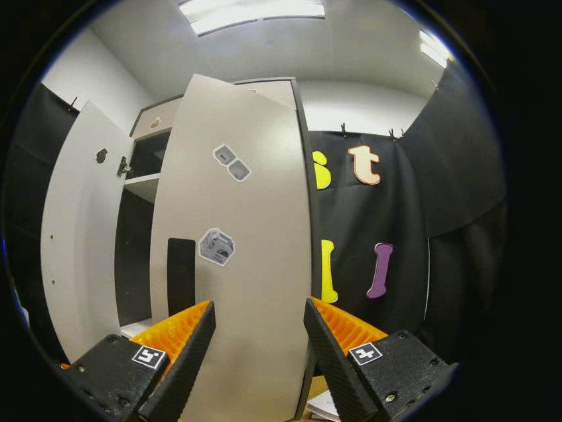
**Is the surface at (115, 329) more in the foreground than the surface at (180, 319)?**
nope

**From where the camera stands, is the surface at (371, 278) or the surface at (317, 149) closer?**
The surface at (371, 278) is in front.

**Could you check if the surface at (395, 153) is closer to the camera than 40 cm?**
nope

